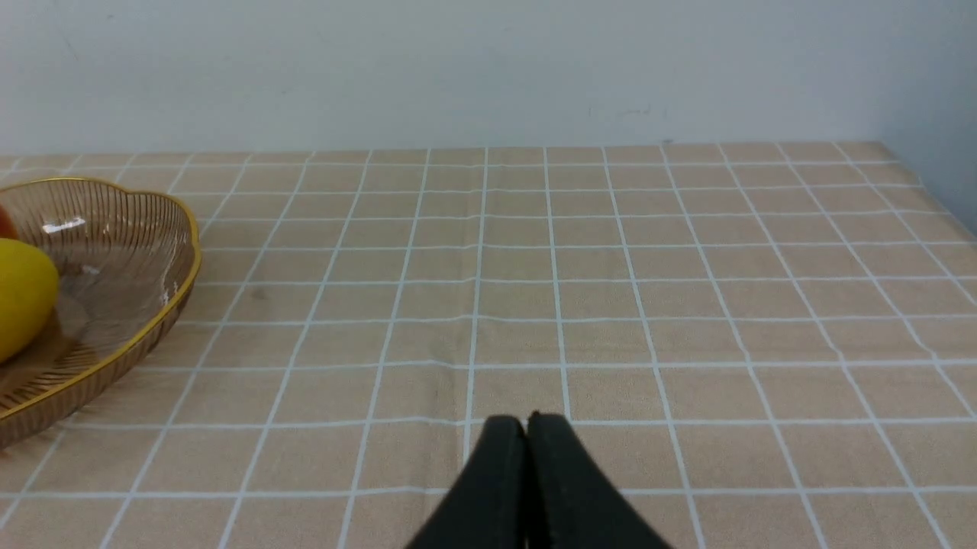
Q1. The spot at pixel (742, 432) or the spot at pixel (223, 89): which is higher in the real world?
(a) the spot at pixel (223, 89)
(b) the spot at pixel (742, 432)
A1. a

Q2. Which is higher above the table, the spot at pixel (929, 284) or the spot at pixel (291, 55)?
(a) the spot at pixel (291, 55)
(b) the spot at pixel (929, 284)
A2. a

